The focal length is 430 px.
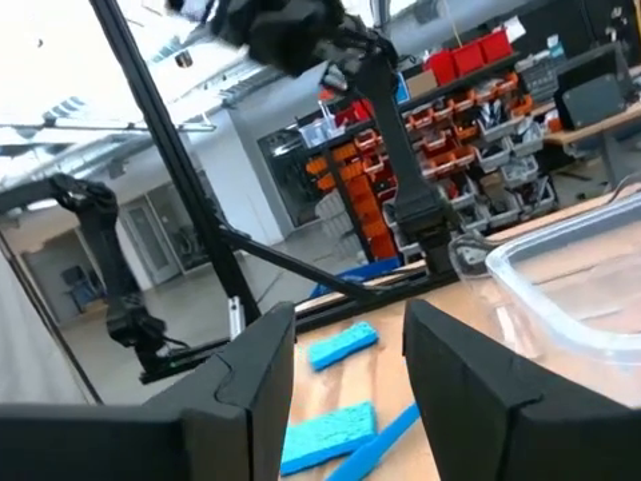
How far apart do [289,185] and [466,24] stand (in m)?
2.605

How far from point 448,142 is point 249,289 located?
5.748 feet

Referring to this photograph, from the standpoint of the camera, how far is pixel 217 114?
16.973ft

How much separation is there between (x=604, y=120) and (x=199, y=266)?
411.2 cm

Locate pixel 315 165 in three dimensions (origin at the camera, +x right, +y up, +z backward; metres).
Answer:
(-0.034, 0.501, -2.882)

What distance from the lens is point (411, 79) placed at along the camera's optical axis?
2.210 m

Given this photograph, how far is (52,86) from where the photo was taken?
377.0 cm

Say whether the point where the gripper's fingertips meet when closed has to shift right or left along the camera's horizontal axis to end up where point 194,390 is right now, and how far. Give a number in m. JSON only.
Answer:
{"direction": "left", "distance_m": 0.024}

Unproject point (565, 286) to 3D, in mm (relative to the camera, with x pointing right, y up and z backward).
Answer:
(202, -38, -362)

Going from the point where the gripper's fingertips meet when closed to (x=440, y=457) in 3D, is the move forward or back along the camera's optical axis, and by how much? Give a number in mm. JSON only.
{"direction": "back", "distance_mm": 25}

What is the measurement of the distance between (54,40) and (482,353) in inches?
172.42

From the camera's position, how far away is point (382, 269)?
8.586 ft

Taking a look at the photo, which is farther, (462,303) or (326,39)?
(462,303)

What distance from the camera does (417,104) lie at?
2.223 m

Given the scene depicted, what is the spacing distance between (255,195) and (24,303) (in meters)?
3.099

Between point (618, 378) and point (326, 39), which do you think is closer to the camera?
point (618, 378)

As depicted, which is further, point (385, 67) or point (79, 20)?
point (79, 20)

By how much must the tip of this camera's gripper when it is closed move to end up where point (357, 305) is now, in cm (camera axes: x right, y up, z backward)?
(5.8, -9.5, -65.5)

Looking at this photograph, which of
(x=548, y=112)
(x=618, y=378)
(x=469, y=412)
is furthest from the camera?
(x=548, y=112)

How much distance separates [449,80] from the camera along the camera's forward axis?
2.155m

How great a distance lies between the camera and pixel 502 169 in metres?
2.189

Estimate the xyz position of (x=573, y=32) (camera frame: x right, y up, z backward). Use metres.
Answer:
(2.430, 1.997, -4.225)

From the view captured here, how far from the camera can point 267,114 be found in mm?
5189

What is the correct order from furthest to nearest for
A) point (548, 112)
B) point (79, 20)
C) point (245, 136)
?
point (245, 136) → point (79, 20) → point (548, 112)

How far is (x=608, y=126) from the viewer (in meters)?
2.012

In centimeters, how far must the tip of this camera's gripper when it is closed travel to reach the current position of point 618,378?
17.0

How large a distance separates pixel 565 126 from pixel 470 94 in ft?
1.596
